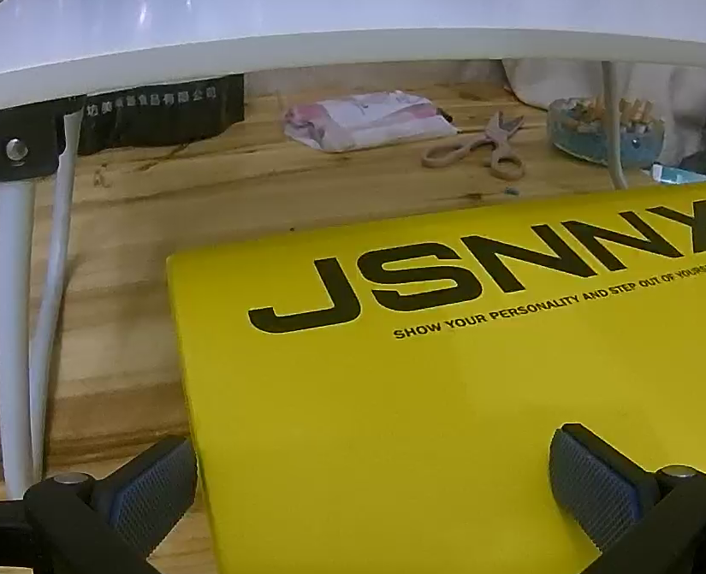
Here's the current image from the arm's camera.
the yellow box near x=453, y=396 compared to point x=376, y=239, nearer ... the yellow box near x=453, y=396
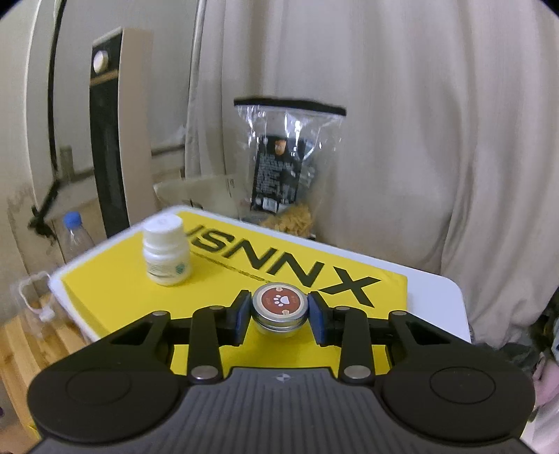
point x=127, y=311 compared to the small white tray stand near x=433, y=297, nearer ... point x=127, y=311
